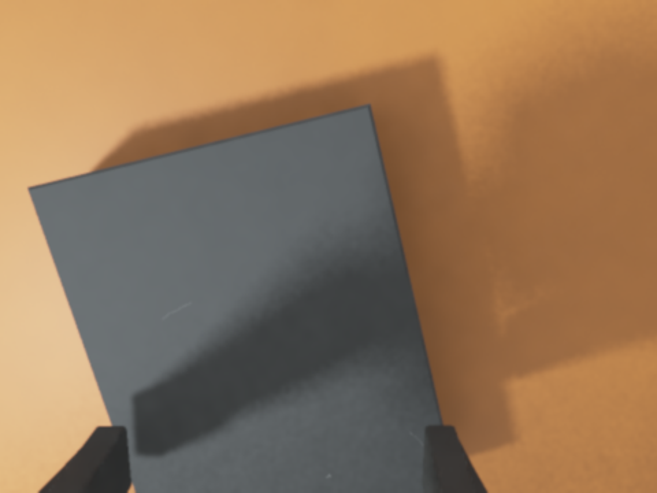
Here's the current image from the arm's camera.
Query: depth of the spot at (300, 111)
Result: roughly 6.9 inches
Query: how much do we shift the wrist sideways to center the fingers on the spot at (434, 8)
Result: right: 1.7 inches
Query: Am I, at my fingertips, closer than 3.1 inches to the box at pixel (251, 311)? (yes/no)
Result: yes
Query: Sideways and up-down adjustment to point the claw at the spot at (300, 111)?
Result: right: 0.2 inches; up: 3.3 inches
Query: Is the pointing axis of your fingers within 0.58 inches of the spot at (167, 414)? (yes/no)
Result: no
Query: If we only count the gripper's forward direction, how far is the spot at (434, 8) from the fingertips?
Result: roughly 1.7 inches
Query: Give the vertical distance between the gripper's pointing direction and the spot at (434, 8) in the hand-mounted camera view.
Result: up: 4.4 inches
